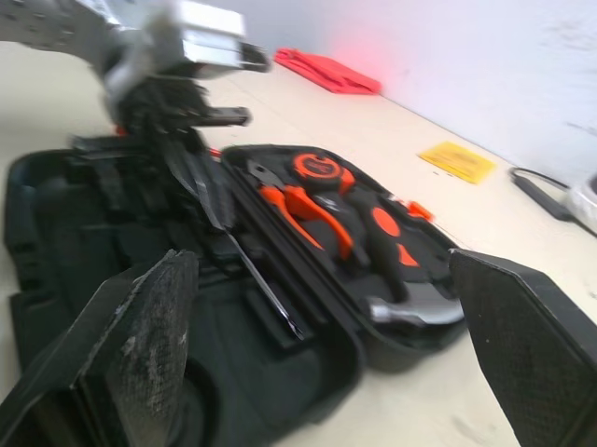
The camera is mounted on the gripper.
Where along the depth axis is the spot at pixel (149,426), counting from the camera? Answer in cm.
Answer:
The spot at pixel (149,426) sits about 6.5 cm away.
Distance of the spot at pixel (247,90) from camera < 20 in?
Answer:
No.
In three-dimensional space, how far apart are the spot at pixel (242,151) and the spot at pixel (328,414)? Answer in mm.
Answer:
It's about 238 mm.
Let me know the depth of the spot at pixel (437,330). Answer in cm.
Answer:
21.4 cm, roughly.
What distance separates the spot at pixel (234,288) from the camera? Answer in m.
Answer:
0.211 m from the camera.
